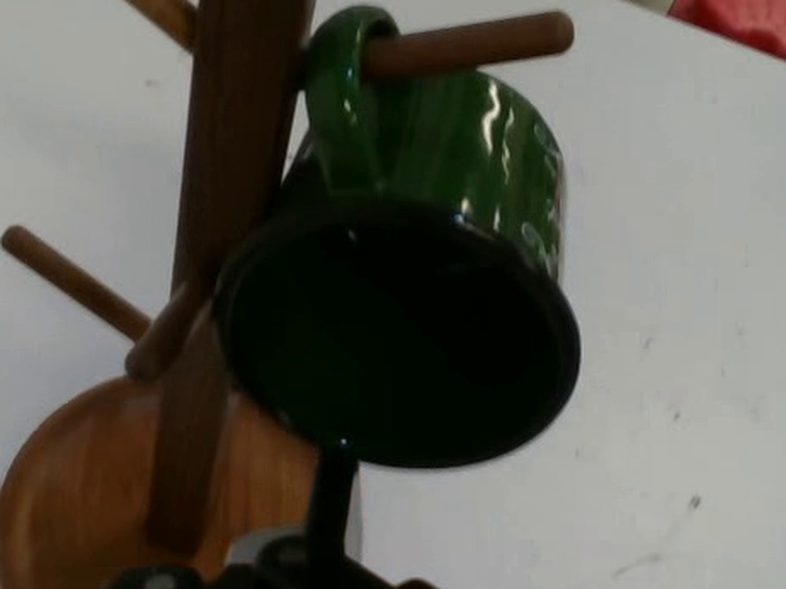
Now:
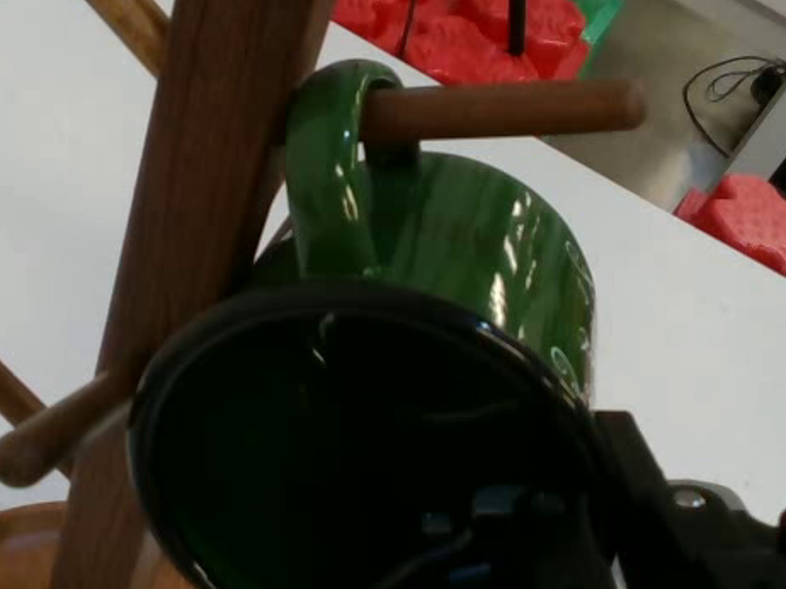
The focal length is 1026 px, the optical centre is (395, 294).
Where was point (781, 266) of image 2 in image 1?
[776, 46]
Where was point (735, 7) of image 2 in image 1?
out of view
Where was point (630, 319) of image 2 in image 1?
[626, 128]
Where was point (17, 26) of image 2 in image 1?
out of view
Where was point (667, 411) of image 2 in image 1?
[667, 210]
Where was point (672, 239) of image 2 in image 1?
[663, 41]
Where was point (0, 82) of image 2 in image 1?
[6, 2]
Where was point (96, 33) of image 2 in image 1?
out of view
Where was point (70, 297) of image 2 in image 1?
[111, 195]
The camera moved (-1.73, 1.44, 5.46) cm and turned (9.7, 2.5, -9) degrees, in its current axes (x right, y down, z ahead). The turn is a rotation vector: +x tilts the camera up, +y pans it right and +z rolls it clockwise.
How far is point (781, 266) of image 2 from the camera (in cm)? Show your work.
Match in image 1: (776, 46)
Lens distortion: small
Without the rotation = (776, 46) rotated by (-9.7, -2.5, 9) degrees = (738, 282)
Parallax in x = 738 - 781 = -43 px
Pixels from centre = 738 - 395 = 343 px
Depth = (focal length · move right - pixels from centre · move ahead) / parallax = (1026 · (-1.73) - 343 · 5.46) / (-43) = (-1774.98 - 1872.78) / (-43) = -3647.76 / (-43) = 84.8 cm
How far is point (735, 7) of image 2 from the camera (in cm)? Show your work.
Match in image 1: out of view, so can't triangulate
Depth ≈ 121.1 cm
